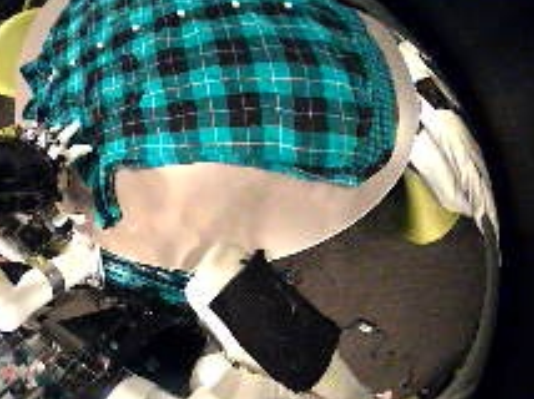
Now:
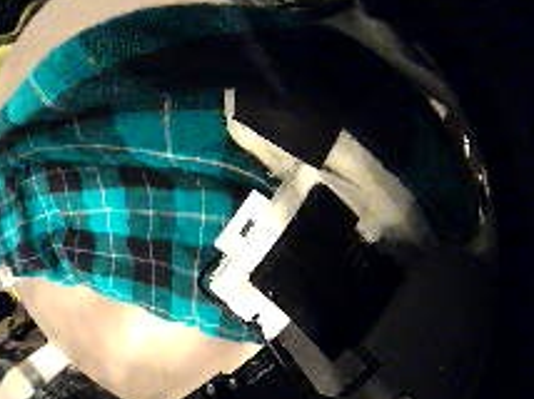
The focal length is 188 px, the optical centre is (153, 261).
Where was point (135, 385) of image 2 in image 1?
[174, 221]
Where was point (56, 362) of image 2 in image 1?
[82, 265]
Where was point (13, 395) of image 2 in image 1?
[30, 299]
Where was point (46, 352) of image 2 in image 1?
[70, 255]
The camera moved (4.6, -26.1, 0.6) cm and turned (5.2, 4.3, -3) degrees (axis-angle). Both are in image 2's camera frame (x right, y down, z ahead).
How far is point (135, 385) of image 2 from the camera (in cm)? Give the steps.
Match in image 1: (174, 221)
Lens distortion: too large to triangulate
Depth ≈ 30.2 cm
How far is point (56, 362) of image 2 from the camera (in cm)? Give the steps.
Match in image 1: (82, 265)
Lens distortion: too large to triangulate
Depth ≈ 48.0 cm
